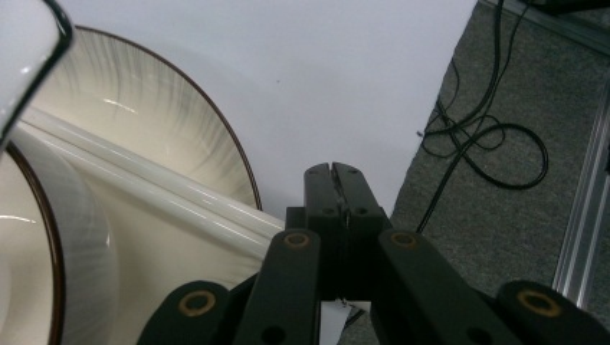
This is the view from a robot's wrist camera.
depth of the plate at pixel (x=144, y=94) about 13.4 centimeters
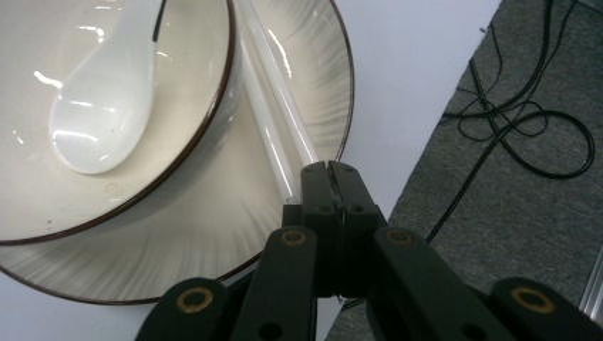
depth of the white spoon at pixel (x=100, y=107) about 12.7 centimeters
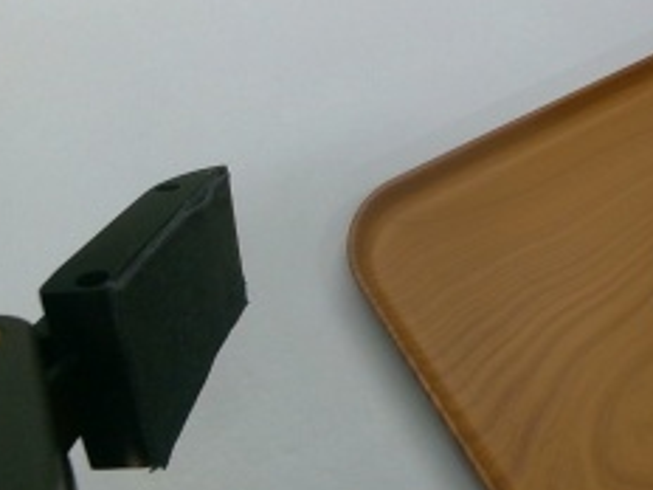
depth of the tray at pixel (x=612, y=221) about 23.3 centimeters
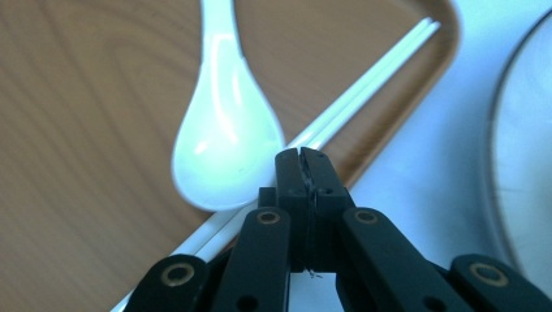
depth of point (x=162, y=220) about 12.4 centimeters
